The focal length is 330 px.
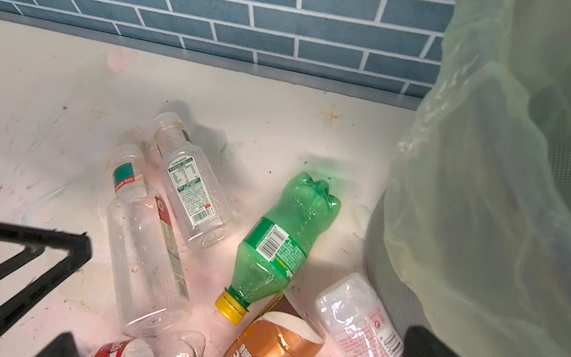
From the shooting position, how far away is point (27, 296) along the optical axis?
0.554 ft

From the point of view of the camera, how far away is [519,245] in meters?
0.109

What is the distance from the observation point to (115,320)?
1.152ft

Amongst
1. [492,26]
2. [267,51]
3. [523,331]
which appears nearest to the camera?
[523,331]

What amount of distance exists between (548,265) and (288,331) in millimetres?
231

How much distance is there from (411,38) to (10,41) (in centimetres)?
62.8

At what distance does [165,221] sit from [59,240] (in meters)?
0.159

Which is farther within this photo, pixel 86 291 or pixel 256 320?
pixel 86 291

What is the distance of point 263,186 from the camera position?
41.5 cm

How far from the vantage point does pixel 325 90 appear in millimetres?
477

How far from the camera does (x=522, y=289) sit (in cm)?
10.7

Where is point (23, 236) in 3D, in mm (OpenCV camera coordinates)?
(-151, 32, 171)

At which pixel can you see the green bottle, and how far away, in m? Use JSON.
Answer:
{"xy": [283, 243], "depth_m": 0.329}

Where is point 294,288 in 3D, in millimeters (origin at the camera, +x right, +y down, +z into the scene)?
(6, 113, 374)

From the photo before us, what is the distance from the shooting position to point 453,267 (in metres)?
0.128

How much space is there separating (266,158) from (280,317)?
0.189m

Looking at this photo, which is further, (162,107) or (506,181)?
(162,107)

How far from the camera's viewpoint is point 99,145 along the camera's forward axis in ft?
1.400
